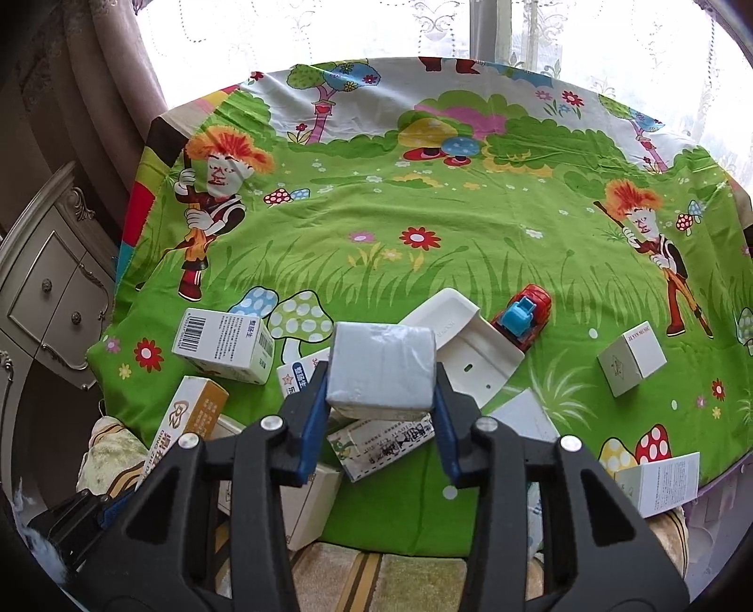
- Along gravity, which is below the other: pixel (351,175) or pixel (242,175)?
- pixel (351,175)
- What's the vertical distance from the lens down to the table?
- 7.8 inches
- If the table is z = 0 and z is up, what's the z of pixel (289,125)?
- 2.0 inches
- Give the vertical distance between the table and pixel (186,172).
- 3.1 inches
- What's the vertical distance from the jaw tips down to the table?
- 2.9 inches
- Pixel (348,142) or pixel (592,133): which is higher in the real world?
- pixel (592,133)
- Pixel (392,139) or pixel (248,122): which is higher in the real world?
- pixel (248,122)
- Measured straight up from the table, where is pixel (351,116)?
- 1.8 inches
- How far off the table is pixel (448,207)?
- 0.0 inches
